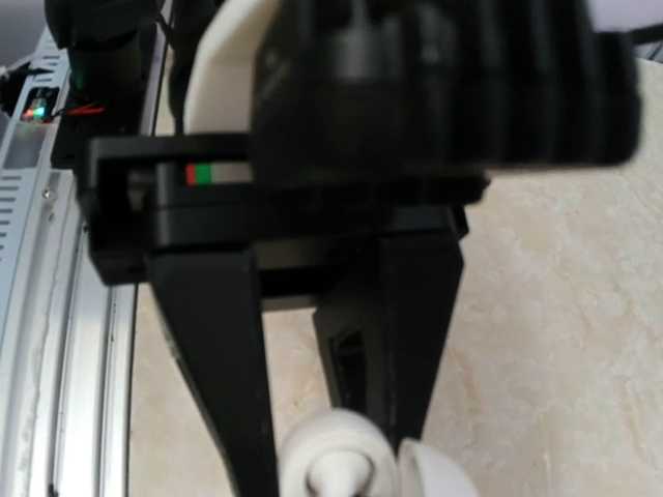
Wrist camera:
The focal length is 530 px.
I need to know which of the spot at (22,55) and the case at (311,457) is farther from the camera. spot at (22,55)
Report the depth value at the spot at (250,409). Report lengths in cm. 10.3
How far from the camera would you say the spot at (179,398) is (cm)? 32.8
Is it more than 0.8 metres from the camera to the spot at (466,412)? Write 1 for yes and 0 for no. 0
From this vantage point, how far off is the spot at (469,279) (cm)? 42.1
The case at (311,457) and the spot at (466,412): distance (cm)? 29.3
